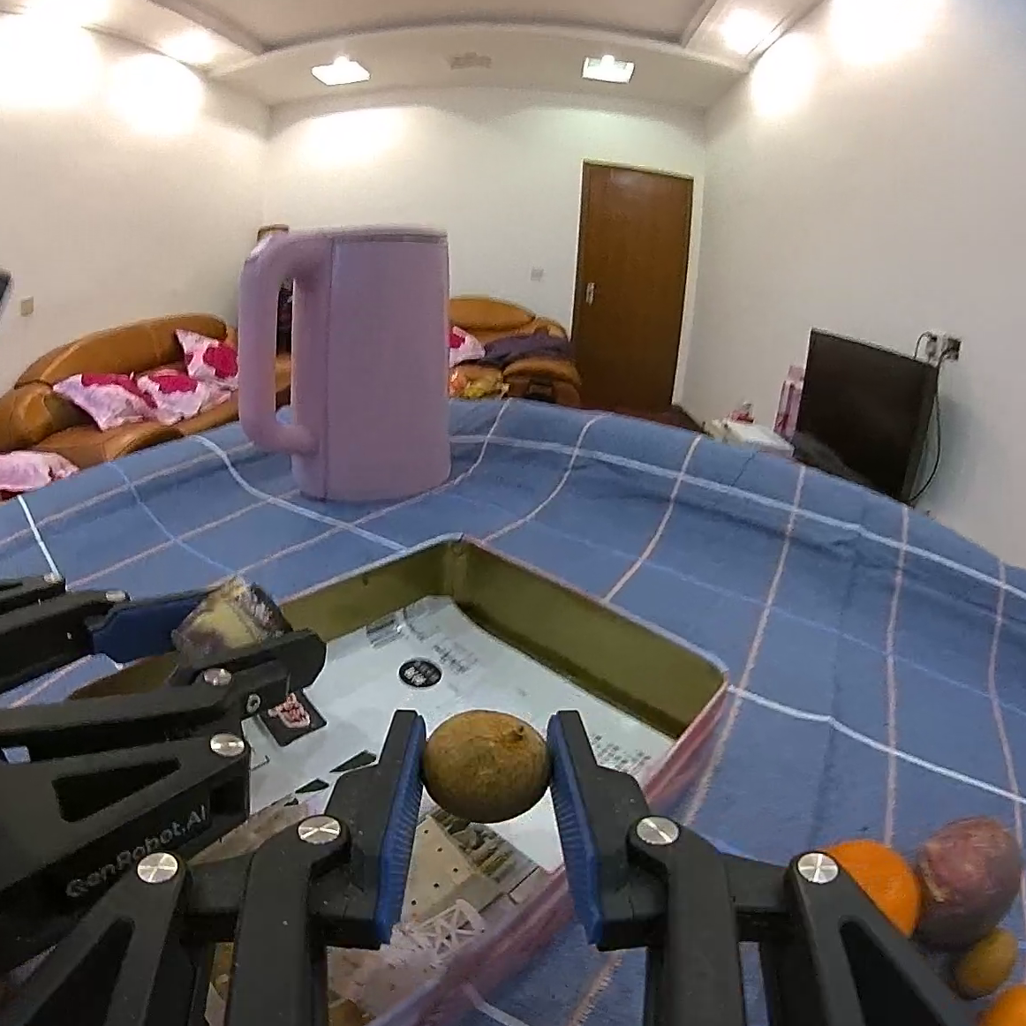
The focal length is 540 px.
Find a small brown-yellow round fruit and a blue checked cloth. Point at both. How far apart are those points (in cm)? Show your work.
Small brown-yellow round fruit: at (482, 765), depth ≈ 10.2 cm
Blue checked cloth: at (914, 681), depth ≈ 23.8 cm
Gap across the image ≈ 25.4 cm
Depth gap = 23.8 - 10.2 = 13.6 cm
Distance = √(gap across the image² + depth gap²) = √(25.4² + 13.6²) = 28.8 cm
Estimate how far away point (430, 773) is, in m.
0.106
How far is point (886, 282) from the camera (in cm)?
129.0
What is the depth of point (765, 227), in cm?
222.8
